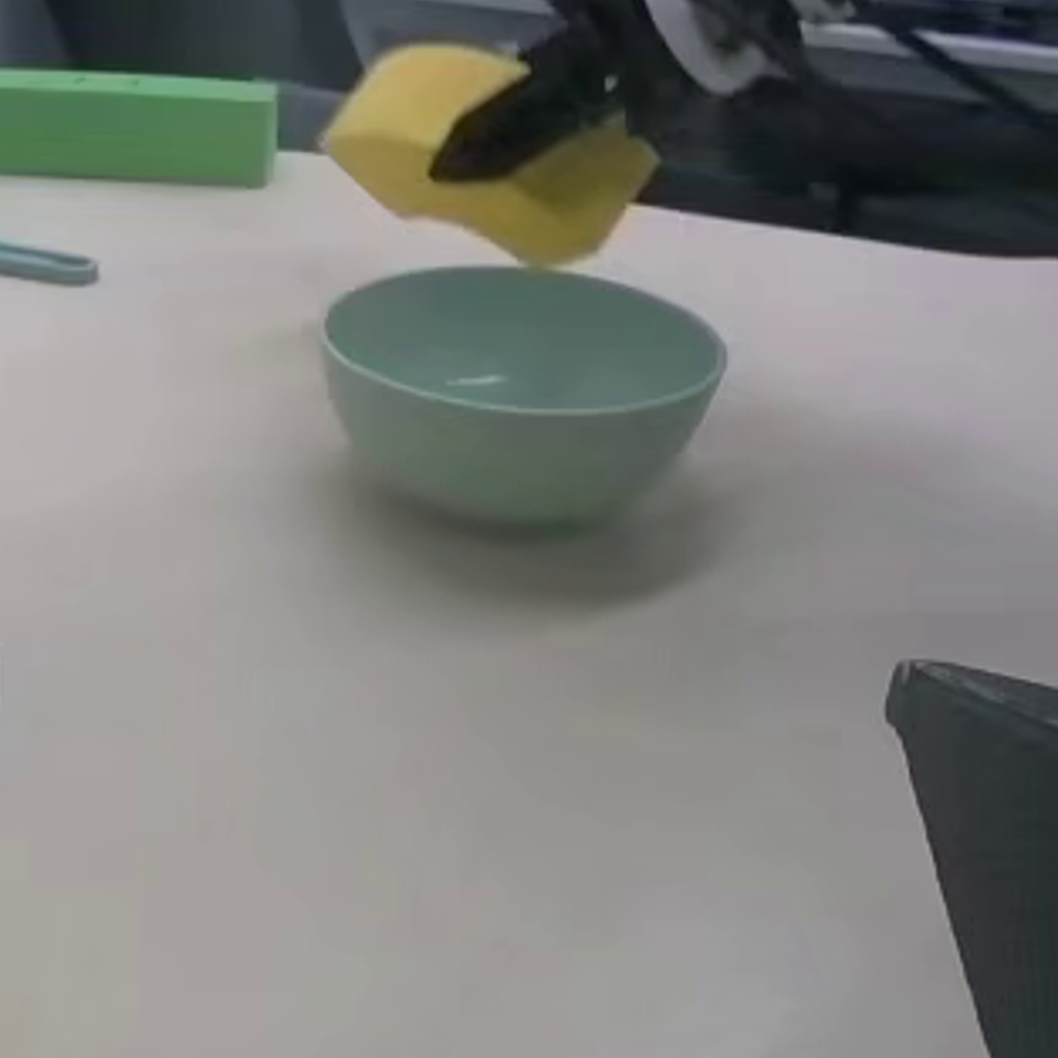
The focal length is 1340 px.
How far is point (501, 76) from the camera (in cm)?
46.6
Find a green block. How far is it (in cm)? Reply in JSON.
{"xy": [11, 123], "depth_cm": 74.3}
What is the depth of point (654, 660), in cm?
36.5
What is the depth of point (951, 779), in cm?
9.3
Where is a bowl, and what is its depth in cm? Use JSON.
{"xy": [501, 427], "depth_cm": 37.3}
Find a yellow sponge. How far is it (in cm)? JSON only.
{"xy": [552, 211], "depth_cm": 48.6}
